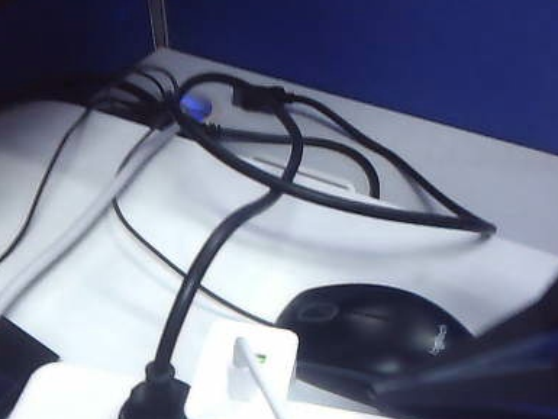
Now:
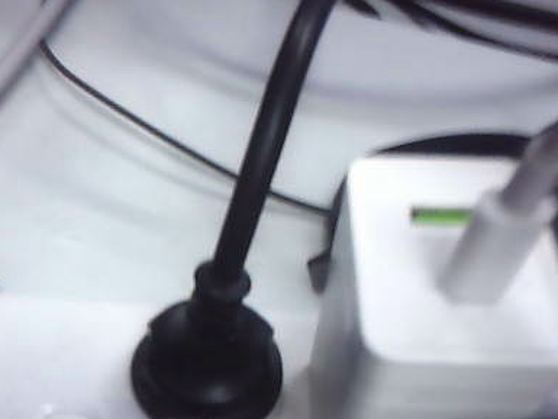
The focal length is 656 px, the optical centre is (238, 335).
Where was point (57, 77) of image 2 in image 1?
[119, 223]
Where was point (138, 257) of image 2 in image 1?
[148, 347]
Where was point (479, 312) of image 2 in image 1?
[238, 398]
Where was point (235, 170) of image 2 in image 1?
[223, 294]
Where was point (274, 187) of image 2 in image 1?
[246, 308]
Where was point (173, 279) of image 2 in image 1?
hidden
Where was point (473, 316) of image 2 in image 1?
[234, 400]
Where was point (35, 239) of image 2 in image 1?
[88, 330]
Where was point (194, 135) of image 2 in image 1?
hidden
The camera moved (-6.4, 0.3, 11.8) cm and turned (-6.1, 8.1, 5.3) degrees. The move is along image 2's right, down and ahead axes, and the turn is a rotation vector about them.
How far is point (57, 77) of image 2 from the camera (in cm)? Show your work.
Match in image 1: (119, 223)
Lens distortion: small
Without the rotation = (119, 223) rotated by (6.1, -8.1, -5.3) degrees = (2, 160)
Parallax in y = 160 − 77 = 83 px
Pixels from centre = 160 − 335 = -175 px
Depth = (focal length × move down − pixels from centre × move ahead) ÷ parallax = (656 × 0.3 − (-175) × 11.8) ÷ 83 = (196.8 − (-2065)) ÷ 83 = 2261.8 ÷ 83 = 27.3 cm
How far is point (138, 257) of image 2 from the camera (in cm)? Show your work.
Match in image 1: (148, 347)
Lens distortion: small
Without the rotation = (148, 347) rotated by (6.1, -8.1, -5.3) degrees = (49, 289)
Parallax in x = 49 − 138 = -89 px
Pixels from centre = 49 − 238 = -189 px
Depth = (focal length × move right − pixels from centre × move ahead) ÷ parallax = (656 × (-6.4) − (-189) × 11.8) ÷ (-89) = (-4198.4 − (-2230.2)) ÷ (-89) = -1968.2 ÷ (-89) = 22.1 cm
